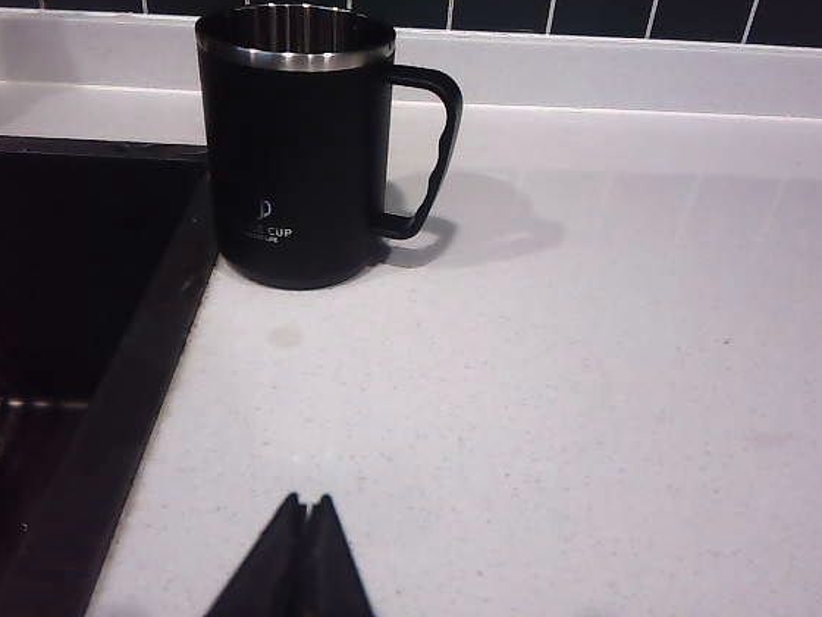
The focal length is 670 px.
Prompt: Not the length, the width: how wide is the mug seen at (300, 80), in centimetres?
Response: 11.0

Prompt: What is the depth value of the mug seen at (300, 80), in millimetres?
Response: 261

